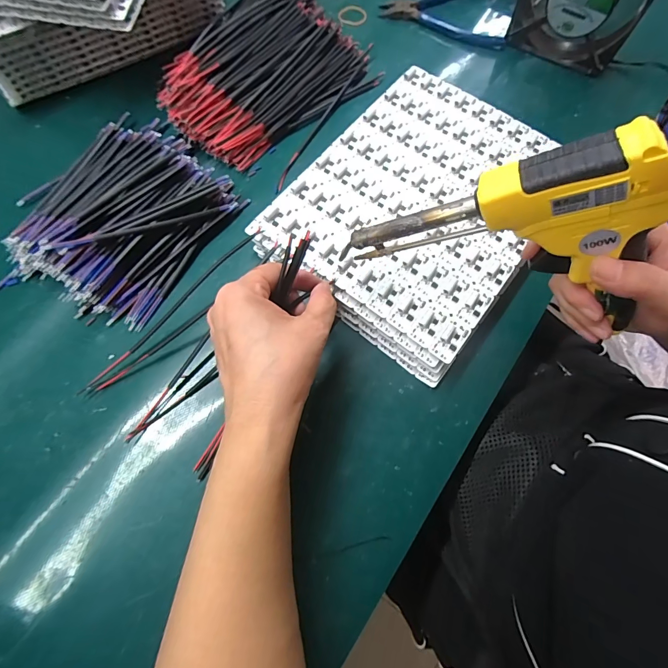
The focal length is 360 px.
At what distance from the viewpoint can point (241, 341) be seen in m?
0.21

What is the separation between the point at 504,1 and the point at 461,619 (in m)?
0.70

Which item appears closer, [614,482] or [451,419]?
[614,482]

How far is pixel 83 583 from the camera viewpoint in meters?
0.25

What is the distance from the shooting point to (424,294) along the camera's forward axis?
279 mm

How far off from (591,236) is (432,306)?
0.12 metres

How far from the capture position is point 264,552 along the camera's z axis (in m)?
0.19

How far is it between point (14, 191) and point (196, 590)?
0.39 m

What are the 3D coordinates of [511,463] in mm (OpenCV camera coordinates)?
(150, 109, 294)

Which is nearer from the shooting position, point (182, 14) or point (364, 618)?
point (364, 618)

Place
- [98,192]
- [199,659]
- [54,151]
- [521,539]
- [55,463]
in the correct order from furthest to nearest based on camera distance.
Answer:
1. [54,151]
2. [98,192]
3. [55,463]
4. [521,539]
5. [199,659]

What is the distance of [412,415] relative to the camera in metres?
0.28

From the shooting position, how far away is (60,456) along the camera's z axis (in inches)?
11.13

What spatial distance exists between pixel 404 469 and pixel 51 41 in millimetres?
511

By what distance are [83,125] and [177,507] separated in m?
0.39

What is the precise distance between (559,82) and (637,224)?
348 millimetres

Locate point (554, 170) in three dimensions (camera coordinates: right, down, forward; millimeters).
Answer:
(106, -79, 162)

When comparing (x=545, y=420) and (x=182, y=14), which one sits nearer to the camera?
(x=545, y=420)

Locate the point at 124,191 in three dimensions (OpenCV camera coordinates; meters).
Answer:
(-0.175, -0.121, 0.314)

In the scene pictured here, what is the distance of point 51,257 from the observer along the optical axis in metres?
0.30

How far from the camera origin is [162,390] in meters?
0.29

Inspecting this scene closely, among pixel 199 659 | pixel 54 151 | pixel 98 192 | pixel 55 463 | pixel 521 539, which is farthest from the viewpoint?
pixel 54 151

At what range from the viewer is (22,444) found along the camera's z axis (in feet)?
0.94
